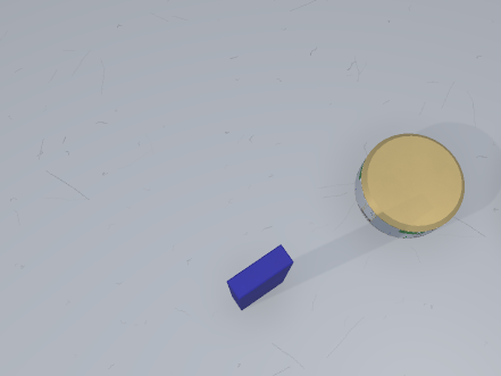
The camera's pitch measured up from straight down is 17 degrees.
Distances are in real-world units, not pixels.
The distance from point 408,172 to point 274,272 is 7 inches.
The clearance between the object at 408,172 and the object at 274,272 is 4 inches.
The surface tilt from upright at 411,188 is 90 degrees.
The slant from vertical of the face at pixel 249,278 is 90 degrees.
